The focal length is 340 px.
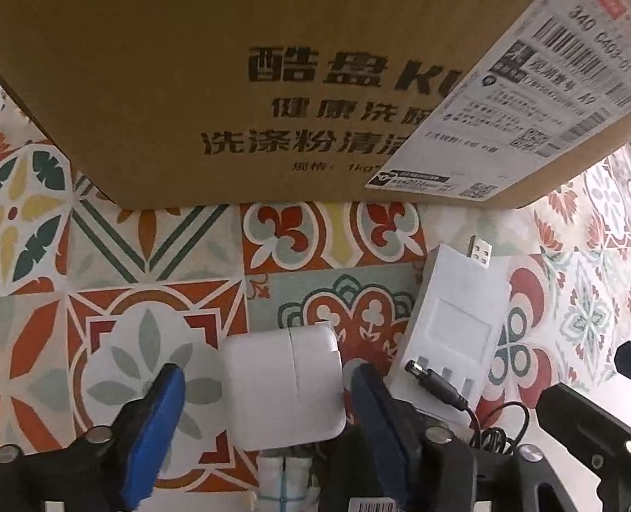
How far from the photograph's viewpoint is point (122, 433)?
0.066 m

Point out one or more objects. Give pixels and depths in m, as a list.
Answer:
- black adapter (359, 504): 0.102 m
- big cardboard box (250, 54): 0.068 m
- square white charger (284, 394): 0.111 m

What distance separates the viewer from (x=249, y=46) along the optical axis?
0.065 metres

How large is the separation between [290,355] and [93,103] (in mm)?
103

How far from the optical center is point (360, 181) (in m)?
0.142

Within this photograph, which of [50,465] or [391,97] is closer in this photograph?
[50,465]

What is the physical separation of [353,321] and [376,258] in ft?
0.107

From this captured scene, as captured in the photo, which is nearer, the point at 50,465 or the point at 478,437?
the point at 50,465

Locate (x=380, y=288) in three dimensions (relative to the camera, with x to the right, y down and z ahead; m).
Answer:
(0.031, 0.015, 0.158)

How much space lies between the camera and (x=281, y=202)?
0.160 m

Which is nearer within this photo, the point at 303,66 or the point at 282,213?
the point at 303,66

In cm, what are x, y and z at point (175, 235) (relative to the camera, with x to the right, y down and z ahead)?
(-6.5, -1.0, 14.8)

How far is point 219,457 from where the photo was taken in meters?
0.124

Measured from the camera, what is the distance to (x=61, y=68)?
0.055 meters

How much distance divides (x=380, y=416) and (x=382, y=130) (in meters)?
0.087

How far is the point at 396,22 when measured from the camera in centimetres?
6.1

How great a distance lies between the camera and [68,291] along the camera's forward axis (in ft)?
0.430

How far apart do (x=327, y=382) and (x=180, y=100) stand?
10.3 centimetres
